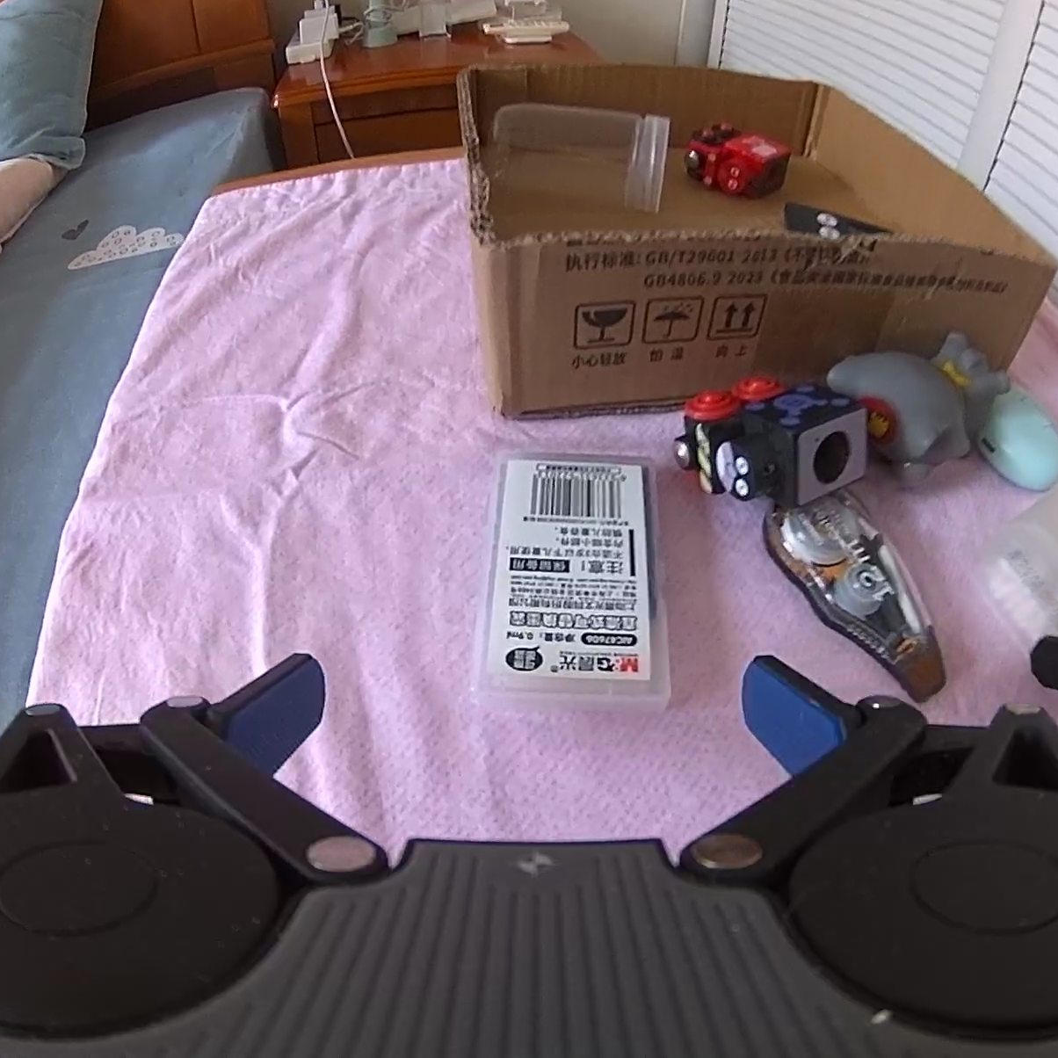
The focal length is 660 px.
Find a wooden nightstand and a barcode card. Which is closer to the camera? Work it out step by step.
Wooden nightstand: at (397, 99), depth ≈ 76.4 cm
Barcode card: at (573, 576), depth ≈ 19.2 cm
Comparison: 19.2 < 76.4
Closer: barcode card
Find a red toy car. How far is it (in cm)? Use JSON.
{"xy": [739, 163], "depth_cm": 32.5}
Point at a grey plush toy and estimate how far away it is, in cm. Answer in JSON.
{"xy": [929, 409], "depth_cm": 19.8}
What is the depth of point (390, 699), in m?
0.18
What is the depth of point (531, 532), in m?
0.20
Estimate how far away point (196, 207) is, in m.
0.56
